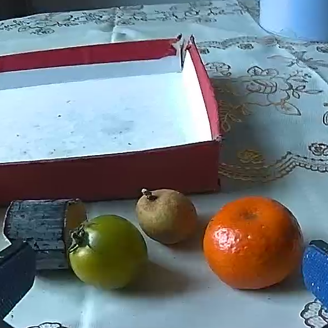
**What does the longan near (167, 216) measure across? Roughly is fine. Don't use digits.**
thirty millimetres

**Measure how far the green tomato near (108, 251) and the longan near (167, 216) are from each other. Roughly is fine. Don't use digits.**
thirty-nine millimetres

